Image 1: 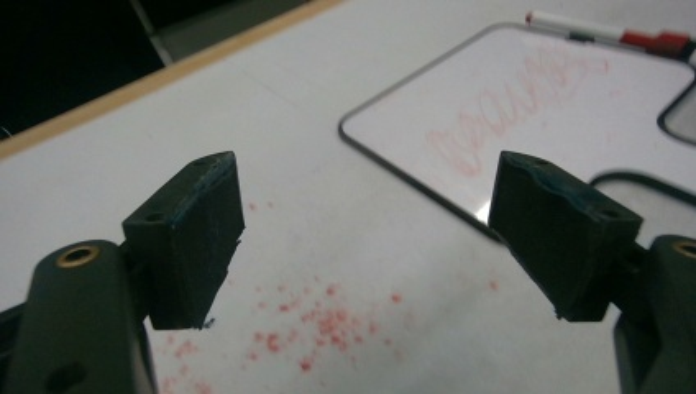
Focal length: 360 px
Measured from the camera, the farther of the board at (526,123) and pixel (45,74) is pixel (45,74).
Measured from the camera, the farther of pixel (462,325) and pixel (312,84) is pixel (312,84).
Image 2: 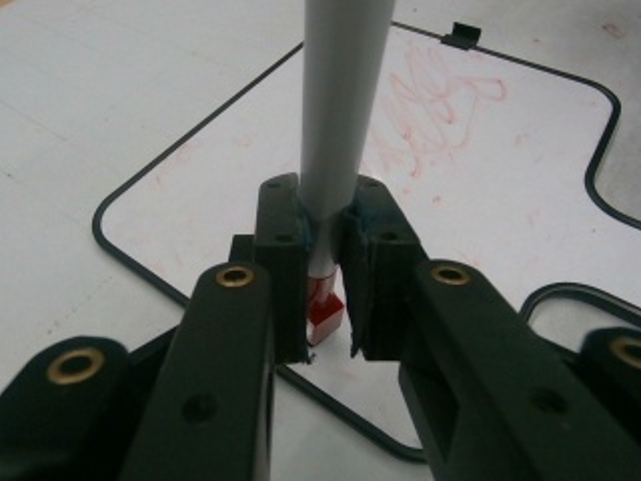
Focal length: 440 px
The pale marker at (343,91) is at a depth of 0.076m.
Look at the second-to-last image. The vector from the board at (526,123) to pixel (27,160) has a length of 0.395m.
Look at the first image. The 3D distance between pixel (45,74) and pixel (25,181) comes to 1.423m.
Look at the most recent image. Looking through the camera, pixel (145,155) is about 0.198m away.
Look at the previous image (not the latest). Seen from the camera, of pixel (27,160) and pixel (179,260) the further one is pixel (27,160).
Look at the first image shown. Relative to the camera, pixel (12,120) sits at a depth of 1.330m.
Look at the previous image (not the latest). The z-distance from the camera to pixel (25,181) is 0.278m.
